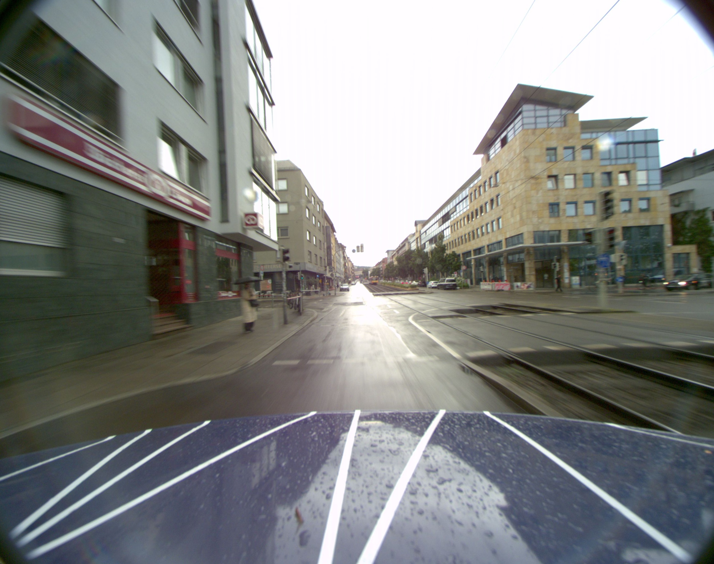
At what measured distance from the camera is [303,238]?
32.9 metres

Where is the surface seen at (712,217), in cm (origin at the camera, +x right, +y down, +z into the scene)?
(4973, -950, 3519)

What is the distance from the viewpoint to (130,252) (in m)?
6.72

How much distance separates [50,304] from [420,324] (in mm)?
9731

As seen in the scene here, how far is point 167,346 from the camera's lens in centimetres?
702

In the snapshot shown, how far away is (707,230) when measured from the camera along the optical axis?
33.4m

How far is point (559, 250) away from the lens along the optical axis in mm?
29946

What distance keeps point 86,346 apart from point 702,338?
13.9m

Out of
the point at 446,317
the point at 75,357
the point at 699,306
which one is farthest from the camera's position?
the point at 699,306

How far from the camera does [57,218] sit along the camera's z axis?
523cm

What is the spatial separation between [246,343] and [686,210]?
57.6m

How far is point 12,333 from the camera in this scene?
4.27m

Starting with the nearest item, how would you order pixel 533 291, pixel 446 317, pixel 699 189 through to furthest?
pixel 446 317 → pixel 533 291 → pixel 699 189

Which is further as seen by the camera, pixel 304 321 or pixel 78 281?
pixel 304 321

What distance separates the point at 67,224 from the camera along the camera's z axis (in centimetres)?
530

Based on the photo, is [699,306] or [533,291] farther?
[533,291]

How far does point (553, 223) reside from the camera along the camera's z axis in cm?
2978

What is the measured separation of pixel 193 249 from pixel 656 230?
4671cm

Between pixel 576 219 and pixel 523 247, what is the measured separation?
752cm

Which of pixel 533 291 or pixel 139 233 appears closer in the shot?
pixel 139 233

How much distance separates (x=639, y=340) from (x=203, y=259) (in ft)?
44.5

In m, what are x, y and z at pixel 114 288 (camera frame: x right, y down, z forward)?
(-6.05, 0.09, 6.22)

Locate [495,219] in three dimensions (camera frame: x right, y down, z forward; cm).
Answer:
(2023, -956, 3705)
